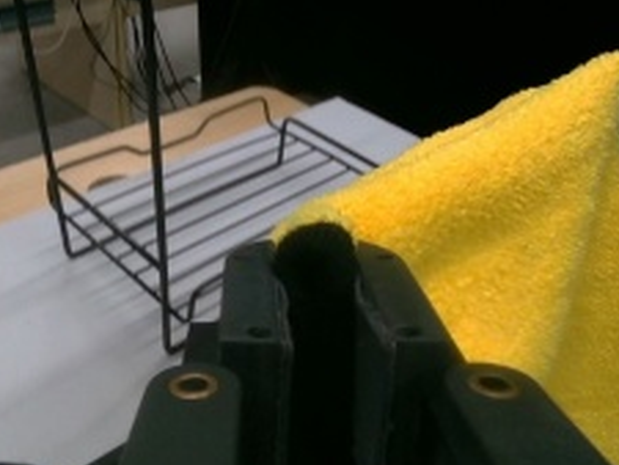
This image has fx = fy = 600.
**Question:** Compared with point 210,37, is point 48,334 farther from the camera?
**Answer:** no

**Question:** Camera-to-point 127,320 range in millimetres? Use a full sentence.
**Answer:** Along the camera's viewing axis, point 127,320 is 339 millimetres out.

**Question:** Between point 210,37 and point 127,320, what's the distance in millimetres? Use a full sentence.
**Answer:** The straight-line distance between point 210,37 and point 127,320 is 1395 millimetres.

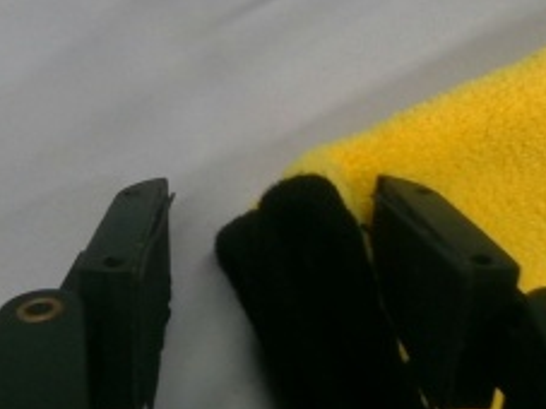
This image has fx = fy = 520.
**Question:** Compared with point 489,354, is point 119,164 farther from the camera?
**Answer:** yes

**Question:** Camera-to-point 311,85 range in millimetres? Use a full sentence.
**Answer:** Along the camera's viewing axis, point 311,85 is 137 millimetres out.

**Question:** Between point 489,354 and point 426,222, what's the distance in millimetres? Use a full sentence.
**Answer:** The straight-line distance between point 489,354 and point 426,222 is 20 millimetres.

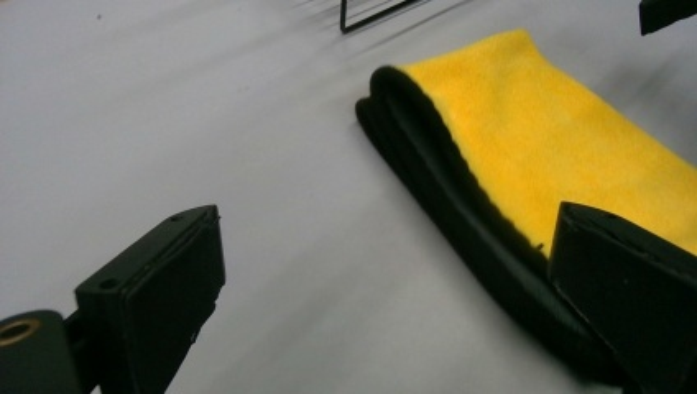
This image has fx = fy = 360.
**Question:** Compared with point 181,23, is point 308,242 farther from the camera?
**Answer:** no

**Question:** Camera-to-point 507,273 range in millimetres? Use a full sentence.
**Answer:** Along the camera's viewing axis, point 507,273 is 161 millimetres out.

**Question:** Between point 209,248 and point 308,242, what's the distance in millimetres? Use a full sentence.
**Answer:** The straight-line distance between point 209,248 and point 308,242 is 100 millimetres.

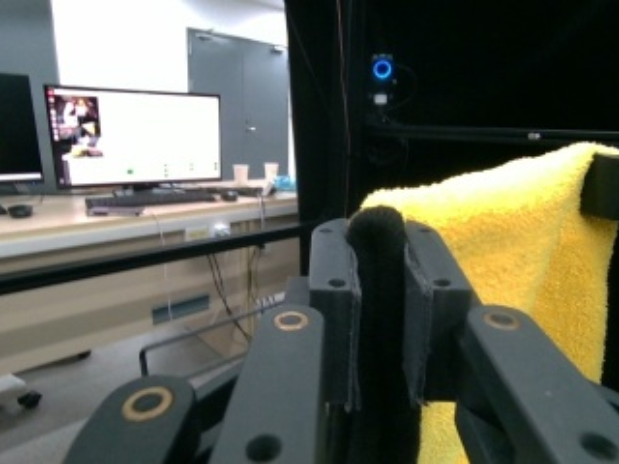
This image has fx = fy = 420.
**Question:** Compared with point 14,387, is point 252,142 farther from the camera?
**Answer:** yes

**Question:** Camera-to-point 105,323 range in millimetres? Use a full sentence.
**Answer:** Along the camera's viewing axis, point 105,323 is 1376 millimetres out.

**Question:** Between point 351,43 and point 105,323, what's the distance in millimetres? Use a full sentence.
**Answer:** The straight-line distance between point 351,43 and point 105,323 is 1188 millimetres.

